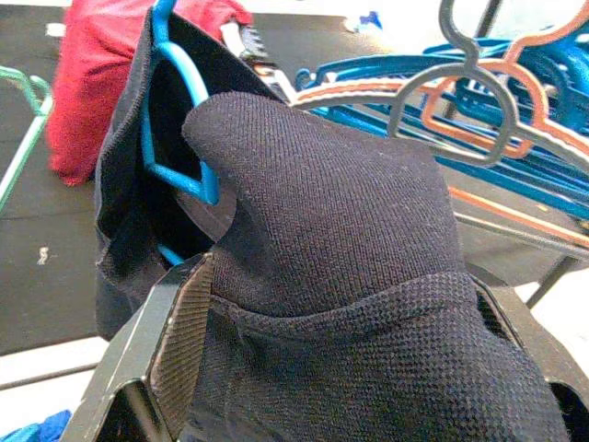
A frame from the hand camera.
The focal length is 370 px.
> Checking: how far is the spot at pixel (379,414) from my camera right now? I need it in centimetres. Reply in plain English.
The range from the camera to the spot at pixel (379,414) is 6.8 cm.
> Checking: how far is the spot at pixel (313,321) from my camera right now? I need it in centimetres. Reply in plain English.
The range from the camera to the spot at pixel (313,321) is 7.7 cm.
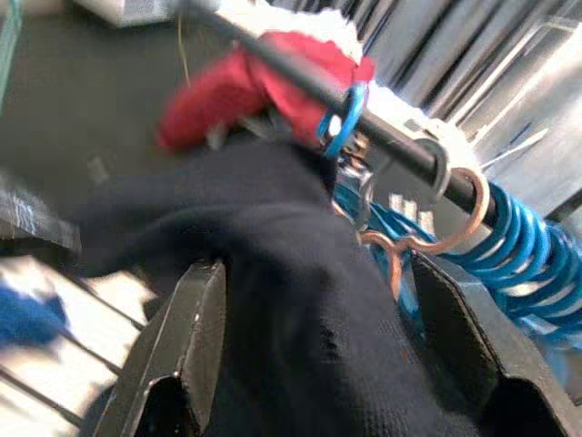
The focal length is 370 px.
> Checking: how far is the spot at pixel (221,200) from my camera right now? I need it in centimetres. Reply in plain English.
The range from the camera to the spot at pixel (221,200) is 11.7 cm.
> Checking: how far is the spot at pixel (346,338) from my camera right now? I need it in centimetres. Reply in plain English.
The range from the camera to the spot at pixel (346,338) is 8.1 cm.
